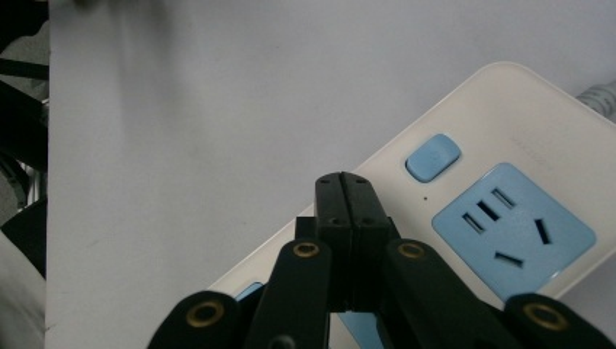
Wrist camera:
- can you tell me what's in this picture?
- a black robot gripper is held over a white power strip with blue parts, lying on a plain pale grey surface.
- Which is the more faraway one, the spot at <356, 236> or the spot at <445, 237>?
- the spot at <445, 237>
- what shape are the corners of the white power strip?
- rounded
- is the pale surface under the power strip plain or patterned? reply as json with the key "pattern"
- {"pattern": "plain"}
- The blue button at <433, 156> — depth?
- 11.1 centimetres
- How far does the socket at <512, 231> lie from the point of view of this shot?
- 9.8 centimetres
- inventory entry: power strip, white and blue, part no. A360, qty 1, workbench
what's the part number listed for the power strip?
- A360
